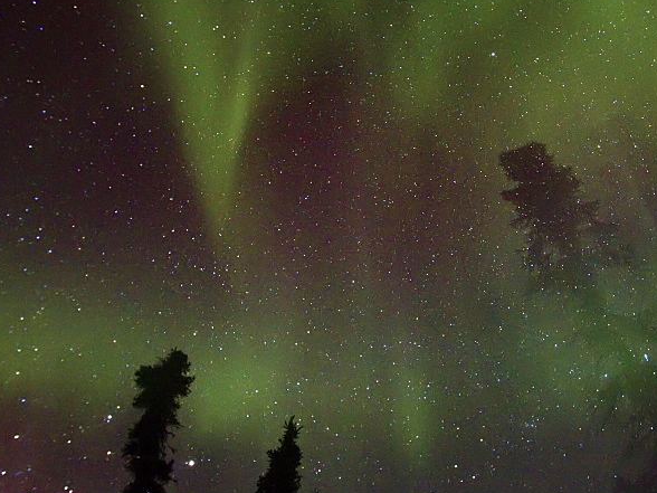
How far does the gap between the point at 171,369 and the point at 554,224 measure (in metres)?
33.5

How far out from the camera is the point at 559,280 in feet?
129

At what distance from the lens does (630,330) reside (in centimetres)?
3440

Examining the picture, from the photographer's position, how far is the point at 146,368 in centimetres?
1733

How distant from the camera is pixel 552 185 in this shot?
135 ft

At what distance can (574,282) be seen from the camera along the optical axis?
38.5 m

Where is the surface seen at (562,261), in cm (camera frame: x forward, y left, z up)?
(3960, -1914, -116)

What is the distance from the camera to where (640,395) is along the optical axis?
1311 inches

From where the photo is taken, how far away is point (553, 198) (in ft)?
134

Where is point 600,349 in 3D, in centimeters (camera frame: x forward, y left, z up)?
(3545, -2028, -766)

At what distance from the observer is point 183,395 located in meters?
17.2

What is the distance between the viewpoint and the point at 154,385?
17057 mm

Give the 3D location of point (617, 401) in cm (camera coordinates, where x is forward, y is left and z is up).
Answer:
(3428, -2102, -1132)
